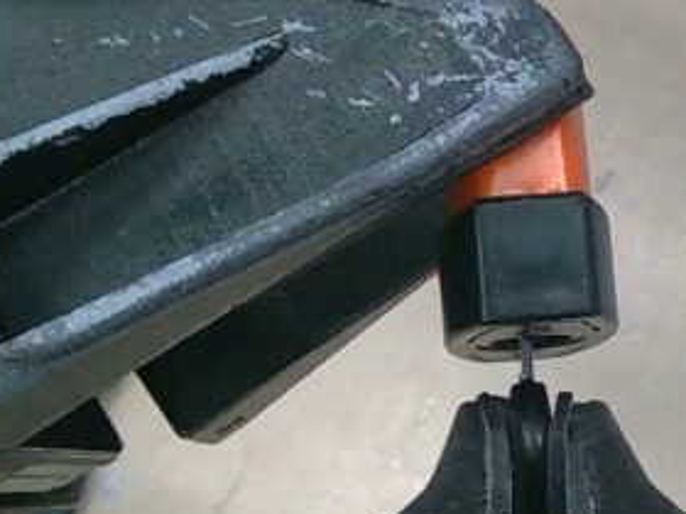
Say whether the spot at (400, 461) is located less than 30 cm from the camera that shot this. no
